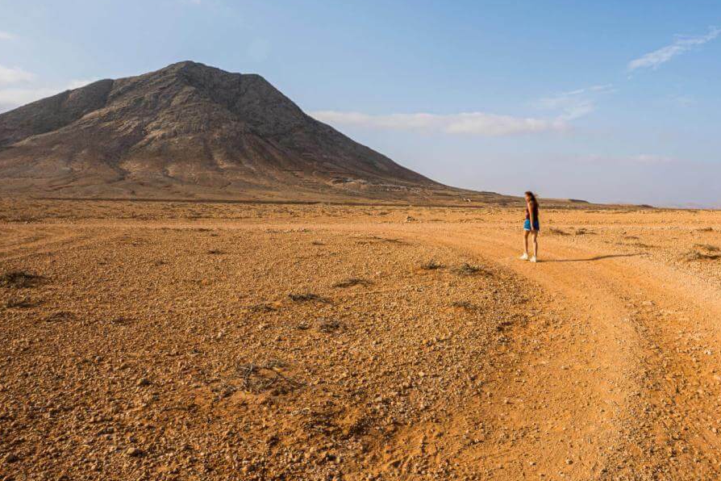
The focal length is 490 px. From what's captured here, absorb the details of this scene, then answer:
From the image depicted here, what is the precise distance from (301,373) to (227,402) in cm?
123

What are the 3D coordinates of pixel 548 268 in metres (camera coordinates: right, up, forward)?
(5.64, -0.82, 14.79)

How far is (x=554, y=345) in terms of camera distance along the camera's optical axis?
8.34m

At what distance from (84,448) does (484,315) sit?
7.22 meters

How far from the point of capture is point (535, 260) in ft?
51.9

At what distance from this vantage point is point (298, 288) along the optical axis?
1221cm

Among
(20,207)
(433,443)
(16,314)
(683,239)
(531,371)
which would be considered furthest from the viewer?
(20,207)

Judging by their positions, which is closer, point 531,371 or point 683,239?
point 531,371

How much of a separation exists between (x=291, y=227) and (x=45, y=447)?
24.1 m

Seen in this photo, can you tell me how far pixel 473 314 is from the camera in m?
10.0

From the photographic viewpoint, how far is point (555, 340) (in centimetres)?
856

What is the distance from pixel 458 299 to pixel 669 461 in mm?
6139

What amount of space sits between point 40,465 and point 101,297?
6.90m

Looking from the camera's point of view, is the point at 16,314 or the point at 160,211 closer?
the point at 16,314

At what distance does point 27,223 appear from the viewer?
27.8 meters

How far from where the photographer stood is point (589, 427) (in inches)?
226

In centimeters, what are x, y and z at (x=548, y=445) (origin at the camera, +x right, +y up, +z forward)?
(202, -220, 542)

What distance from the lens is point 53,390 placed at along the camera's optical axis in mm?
6517

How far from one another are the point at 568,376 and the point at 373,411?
2.99 m

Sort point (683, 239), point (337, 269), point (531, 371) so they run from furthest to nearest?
point (683, 239) → point (337, 269) → point (531, 371)

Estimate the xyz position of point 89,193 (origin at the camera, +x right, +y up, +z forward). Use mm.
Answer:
(-38024, 6654, 67949)

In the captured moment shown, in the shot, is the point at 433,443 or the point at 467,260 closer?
the point at 433,443

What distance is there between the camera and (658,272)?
1373 cm
